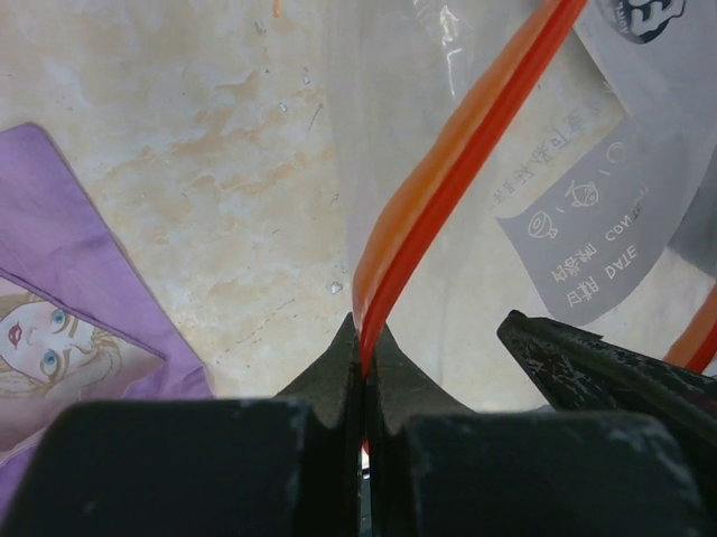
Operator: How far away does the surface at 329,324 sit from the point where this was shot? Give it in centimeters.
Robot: 33 centimeters
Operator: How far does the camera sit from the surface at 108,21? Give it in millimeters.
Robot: 235 millimeters
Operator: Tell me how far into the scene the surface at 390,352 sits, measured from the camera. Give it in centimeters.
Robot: 11 centimeters
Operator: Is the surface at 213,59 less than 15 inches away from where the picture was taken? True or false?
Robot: True
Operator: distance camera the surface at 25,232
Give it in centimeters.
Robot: 24 centimeters
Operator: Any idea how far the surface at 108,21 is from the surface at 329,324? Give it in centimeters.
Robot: 23 centimeters
